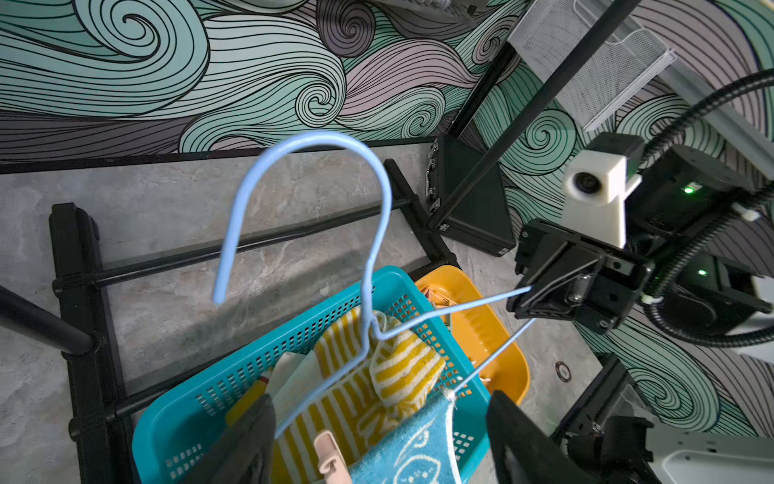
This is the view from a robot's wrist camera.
how far to strafe and how far to raise or lower to aim at the blue basket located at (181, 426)
Answer in a sentence.
=> 8.3 in to the left and 7.8 in down should do it.
What's the approach-axis offset to the blue basket from the fingertips? Tell me briefly.
=> 4.4 in more.
How far should I advance the hand so its fingertips are level with the striped towel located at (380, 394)? Tell me briefly.
=> About 5.3 in along the axis.
